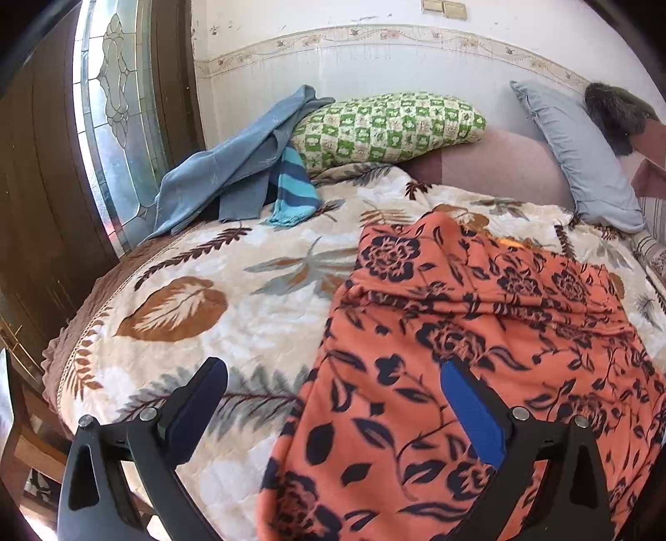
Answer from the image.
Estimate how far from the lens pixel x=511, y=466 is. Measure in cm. 4.0 centimeters
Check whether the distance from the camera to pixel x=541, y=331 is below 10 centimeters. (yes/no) no
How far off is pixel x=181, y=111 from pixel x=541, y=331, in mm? 1291 millimeters
